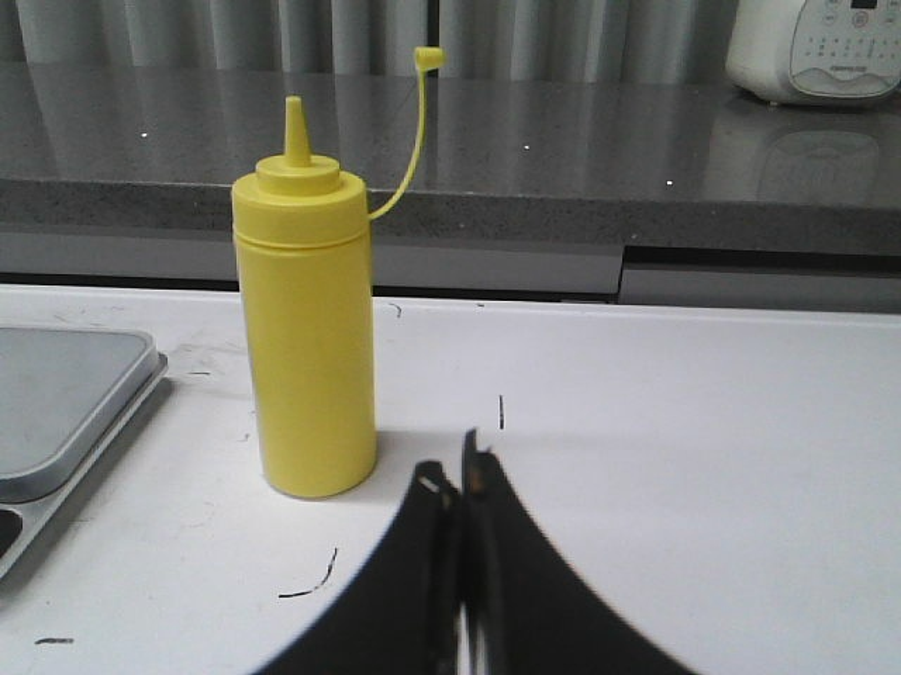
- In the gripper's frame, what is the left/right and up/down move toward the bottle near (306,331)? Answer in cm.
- The gripper should go 7.0 cm left and 4.8 cm down.
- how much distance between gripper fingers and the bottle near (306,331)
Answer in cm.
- 22.1 cm, roughly.
